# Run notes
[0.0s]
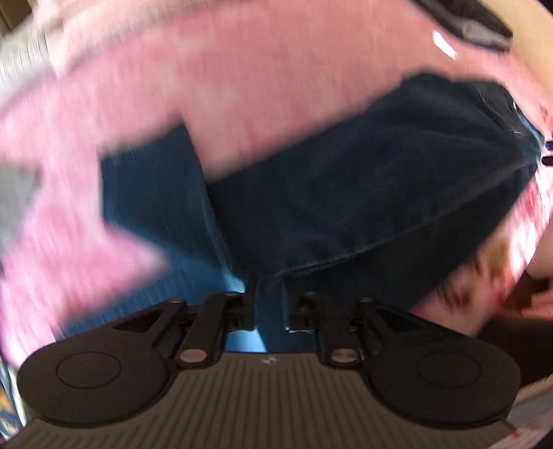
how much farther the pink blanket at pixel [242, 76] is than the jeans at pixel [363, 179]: 0.10 meters
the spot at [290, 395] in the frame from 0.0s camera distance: 0.05 meters
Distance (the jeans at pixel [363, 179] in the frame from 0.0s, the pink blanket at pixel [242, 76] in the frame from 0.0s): 0.26 meters
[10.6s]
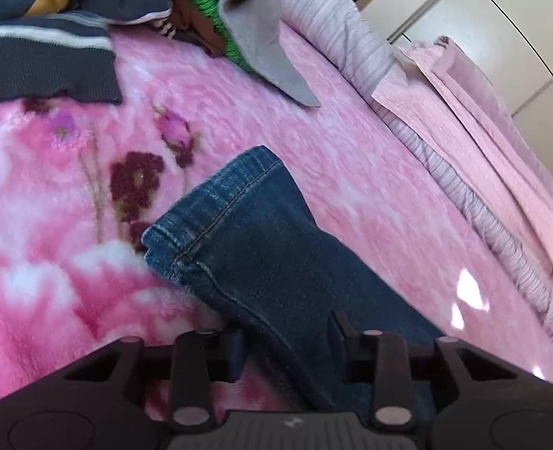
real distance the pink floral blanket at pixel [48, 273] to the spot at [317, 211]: 0.21 meters
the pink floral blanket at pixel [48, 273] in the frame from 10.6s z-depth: 0.11 meters
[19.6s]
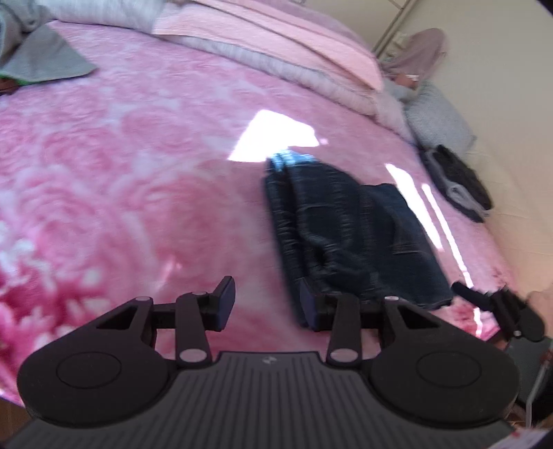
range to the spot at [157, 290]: 0.18 meters
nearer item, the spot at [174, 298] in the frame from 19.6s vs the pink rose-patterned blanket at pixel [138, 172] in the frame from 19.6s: the spot at [174, 298] in the frame from 19.6s
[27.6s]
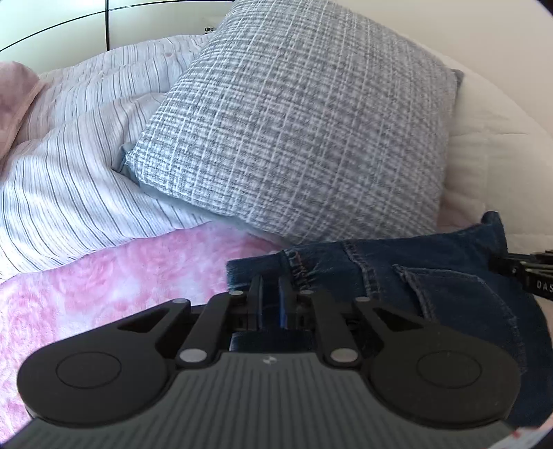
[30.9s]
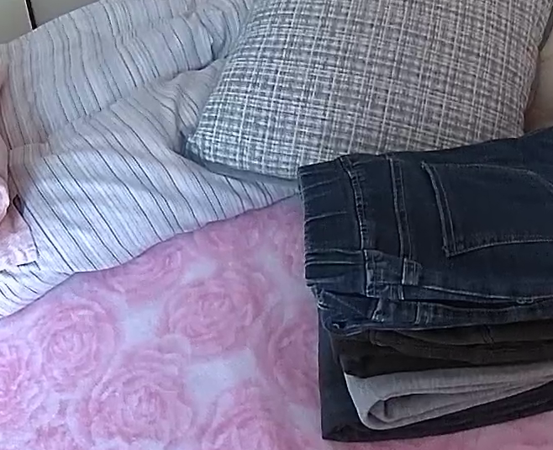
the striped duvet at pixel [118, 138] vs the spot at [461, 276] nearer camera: the spot at [461, 276]
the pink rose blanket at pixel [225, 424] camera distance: 0.60 meters
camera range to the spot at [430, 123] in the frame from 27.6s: 0.27 meters
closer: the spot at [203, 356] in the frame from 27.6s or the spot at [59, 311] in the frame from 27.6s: the spot at [203, 356] in the frame from 27.6s
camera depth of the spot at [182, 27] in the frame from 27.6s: 1.20 meters
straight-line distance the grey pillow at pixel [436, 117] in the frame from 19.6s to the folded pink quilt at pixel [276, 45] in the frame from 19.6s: 0.81 meters
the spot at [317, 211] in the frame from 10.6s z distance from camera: 0.28 meters
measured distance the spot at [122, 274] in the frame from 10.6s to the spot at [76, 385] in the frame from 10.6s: 0.07 meters
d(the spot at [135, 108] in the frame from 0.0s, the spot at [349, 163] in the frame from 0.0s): 0.34 meters
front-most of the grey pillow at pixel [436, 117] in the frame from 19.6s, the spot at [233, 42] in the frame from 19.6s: the spot at [233, 42] in the frame from 19.6s
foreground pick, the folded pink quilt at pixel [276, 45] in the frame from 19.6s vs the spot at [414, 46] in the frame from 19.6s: the folded pink quilt at pixel [276, 45] in the frame from 19.6s
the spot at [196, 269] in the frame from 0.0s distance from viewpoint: 0.25 meters
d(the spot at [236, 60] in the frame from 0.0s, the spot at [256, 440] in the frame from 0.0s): 0.48 meters
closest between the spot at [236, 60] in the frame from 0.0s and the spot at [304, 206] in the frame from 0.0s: the spot at [304, 206] in the frame from 0.0s
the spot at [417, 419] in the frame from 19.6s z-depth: 0.04 meters
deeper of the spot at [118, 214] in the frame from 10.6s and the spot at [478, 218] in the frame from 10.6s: the spot at [478, 218] in the frame from 10.6s
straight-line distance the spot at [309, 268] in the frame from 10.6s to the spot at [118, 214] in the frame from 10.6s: 0.10 meters
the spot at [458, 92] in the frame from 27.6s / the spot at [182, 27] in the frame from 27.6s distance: 1.58 meters
